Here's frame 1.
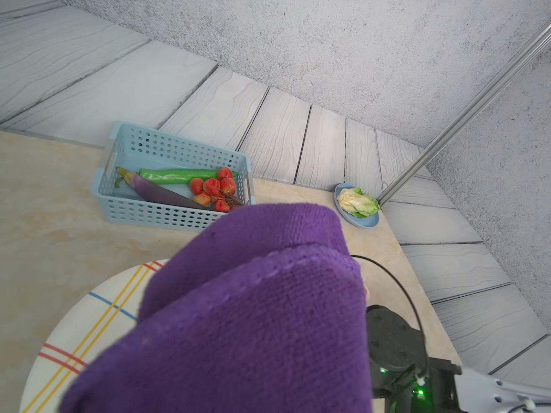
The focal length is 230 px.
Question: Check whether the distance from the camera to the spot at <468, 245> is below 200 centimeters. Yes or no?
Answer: Yes

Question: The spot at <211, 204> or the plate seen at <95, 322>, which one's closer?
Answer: The plate seen at <95, 322>

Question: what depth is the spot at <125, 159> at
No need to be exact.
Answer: 48 centimeters

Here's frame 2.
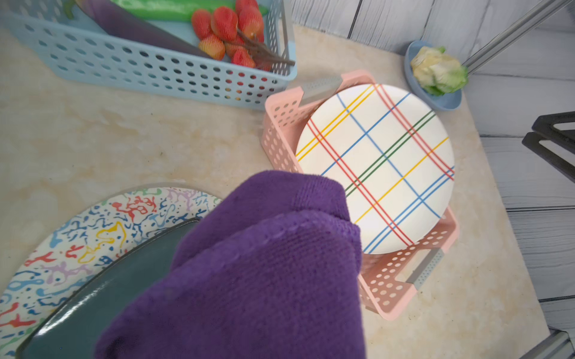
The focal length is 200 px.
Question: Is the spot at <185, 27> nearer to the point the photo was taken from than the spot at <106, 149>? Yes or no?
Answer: No

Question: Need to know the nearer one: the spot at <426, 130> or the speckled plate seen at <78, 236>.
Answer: The speckled plate seen at <78, 236>

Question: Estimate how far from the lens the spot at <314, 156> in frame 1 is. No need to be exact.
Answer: 73 centimeters

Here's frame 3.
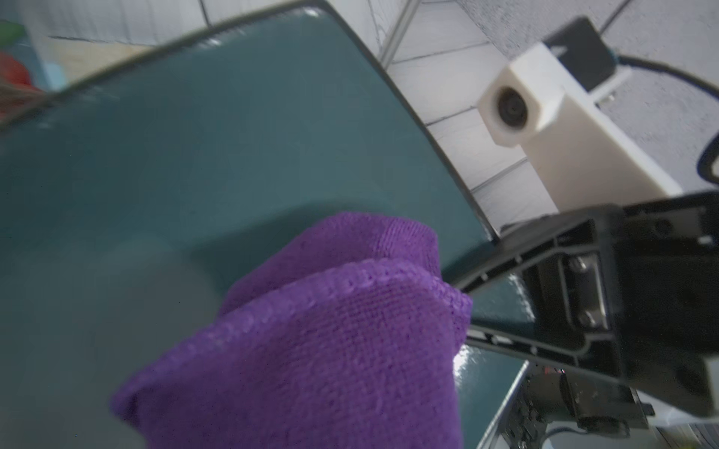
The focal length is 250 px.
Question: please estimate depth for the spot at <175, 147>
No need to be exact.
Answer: 9 centimeters

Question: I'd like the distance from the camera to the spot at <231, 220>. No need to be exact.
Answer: 9 centimeters

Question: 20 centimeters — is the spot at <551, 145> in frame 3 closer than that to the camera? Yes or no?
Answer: Yes

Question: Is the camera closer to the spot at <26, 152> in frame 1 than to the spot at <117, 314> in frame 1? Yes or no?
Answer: No

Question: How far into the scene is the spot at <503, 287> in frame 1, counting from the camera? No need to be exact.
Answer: 68 centimeters

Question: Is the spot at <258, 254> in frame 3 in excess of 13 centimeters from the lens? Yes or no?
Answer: No

